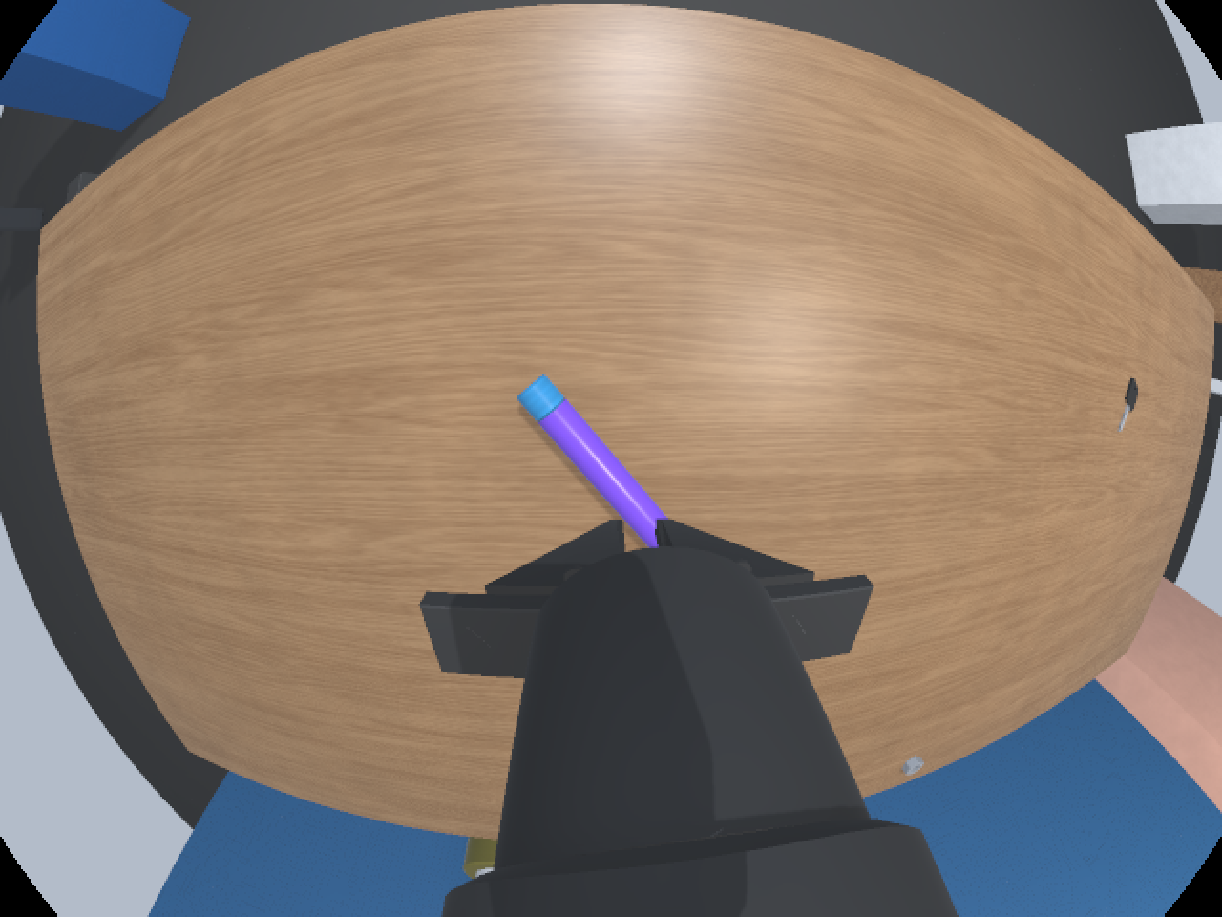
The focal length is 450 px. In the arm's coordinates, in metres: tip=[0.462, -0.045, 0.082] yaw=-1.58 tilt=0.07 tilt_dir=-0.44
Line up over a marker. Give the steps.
Marker: pixel (592, 457)
Spot straight below the gripper: (628, 483)
Gap right in the image ≈ -0.015 m
Gap up in the image ≈ 0.013 m
Image right, in the arm's axes = (cos(yaw), sin(yaw)) = (cos(-1.58), sin(-1.58)) = (-0.009, -1.000)
Image up, in the arm's axes = (-sin(yaw), cos(yaw)) = (1.000, -0.009)
Move = gap right · image right + gap up · image up = -0.015 · (-0.009, -1.000) + 0.013 · (1.000, -0.009) = (0.013, 0.015) m
New position = tip + move = (0.462, -0.045) + (0.013, 0.015) = (0.475, -0.030) m
Distance to move = √(0.013² + 0.015²) = 0.01985 m
Lined up before the move (within 0.02 m)? 0.01985 < 0.02, so yes
